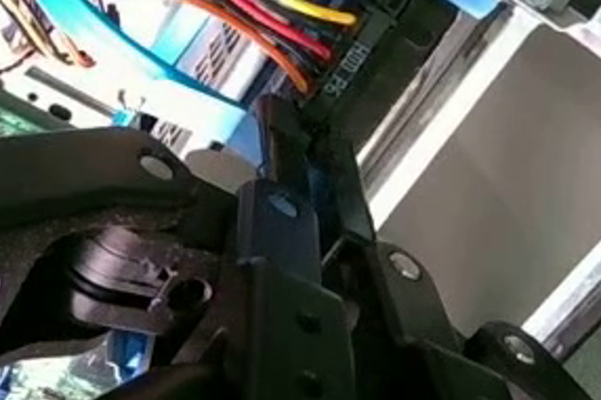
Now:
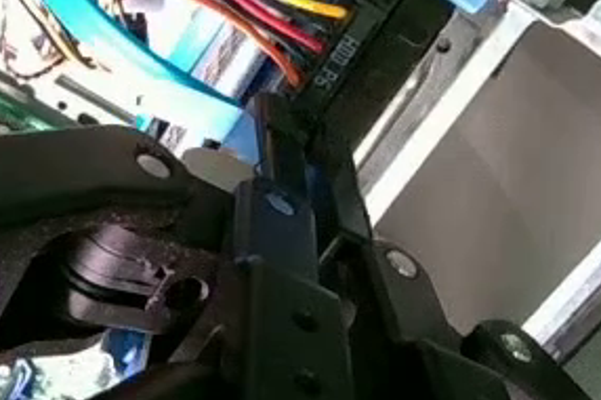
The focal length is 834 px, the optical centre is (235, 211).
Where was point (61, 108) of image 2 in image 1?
[32, 99]
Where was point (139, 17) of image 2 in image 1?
[112, 7]
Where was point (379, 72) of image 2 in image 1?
[383, 75]
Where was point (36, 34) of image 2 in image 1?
[6, 25]
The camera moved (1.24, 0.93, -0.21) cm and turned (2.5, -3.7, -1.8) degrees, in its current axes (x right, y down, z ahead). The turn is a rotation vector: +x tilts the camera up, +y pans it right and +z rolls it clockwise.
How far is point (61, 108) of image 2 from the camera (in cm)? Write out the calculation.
Same point in image 1: (32, 99)
Lens distortion: small
Without the rotation = (32, 99) rotated by (-2.5, 3.7, 1.8) degrees = (92, 132)
Parallax in x = 92 − 61 = 31 px
Pixels from centre = 92 − 235 = -143 px
Depth = (focal length × move right − pixels from centre × move ahead) / parallax = (834 × 1.24 − (-143) × (-0.21)) / 31 = (1034.16 − 30.03) / 31 = 1004.13 / 31 = 32.4 cm
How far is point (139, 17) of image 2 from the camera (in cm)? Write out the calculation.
Same point in image 1: (112, 7)
Lens distortion: small
Without the rotation = (112, 7) rotated by (-2.5, 3.7, 1.8) degrees = (173, 44)
Parallax in x = 173 − 139 = 34 px
Pixels from centre = 173 − 235 = -62 px
Depth = (focal length × move right − pixels from centre × move ahead) / parallax = (834 × 1.24 − (-62) × (-0.21)) / 34 = (1034.16 − 13.02) / 34 = 1021.14 / 34 = 30.0 cm
